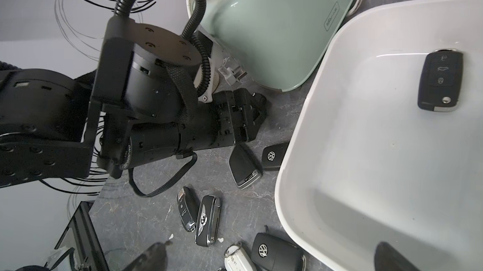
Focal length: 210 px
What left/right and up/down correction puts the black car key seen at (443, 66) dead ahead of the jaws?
17.5 centimeters to the right, 4.1 centimeters up
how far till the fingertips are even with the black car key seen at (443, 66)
15.9 centimeters
